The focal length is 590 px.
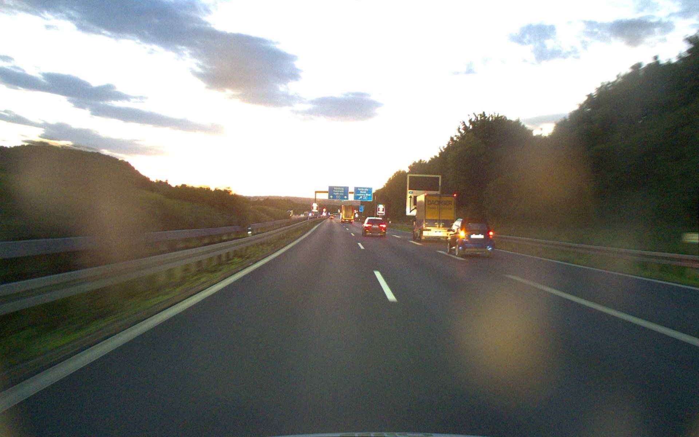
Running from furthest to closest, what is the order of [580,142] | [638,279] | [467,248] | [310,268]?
[580,142], [467,248], [310,268], [638,279]

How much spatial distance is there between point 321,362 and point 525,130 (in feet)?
232

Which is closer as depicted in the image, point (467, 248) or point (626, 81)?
point (467, 248)

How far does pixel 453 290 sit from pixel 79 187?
7.69 m

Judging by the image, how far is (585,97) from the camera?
173 feet

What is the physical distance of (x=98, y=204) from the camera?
1022cm

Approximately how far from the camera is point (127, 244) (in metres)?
10.1

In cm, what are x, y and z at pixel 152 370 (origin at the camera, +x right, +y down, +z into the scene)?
(-203, 148, 589)

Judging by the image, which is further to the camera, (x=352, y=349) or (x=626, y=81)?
(x=626, y=81)

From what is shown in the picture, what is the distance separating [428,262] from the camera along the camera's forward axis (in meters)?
21.0

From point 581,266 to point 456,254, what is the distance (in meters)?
6.25

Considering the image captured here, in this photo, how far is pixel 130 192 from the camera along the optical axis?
11.3 metres

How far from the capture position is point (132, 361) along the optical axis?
6.20 metres

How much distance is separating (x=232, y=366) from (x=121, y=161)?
6.66 m

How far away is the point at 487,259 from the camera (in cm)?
2308

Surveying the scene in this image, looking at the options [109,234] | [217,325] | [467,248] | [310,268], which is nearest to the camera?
[217,325]

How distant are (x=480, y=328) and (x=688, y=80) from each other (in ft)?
110

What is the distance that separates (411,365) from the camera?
628 cm

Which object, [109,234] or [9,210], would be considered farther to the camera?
[109,234]

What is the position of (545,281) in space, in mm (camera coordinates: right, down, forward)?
(4820, 1600, 14893)

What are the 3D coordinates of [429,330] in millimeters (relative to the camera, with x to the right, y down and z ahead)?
(1015, 1522, 8096)

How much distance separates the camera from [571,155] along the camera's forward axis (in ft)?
116

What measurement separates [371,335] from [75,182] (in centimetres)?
610
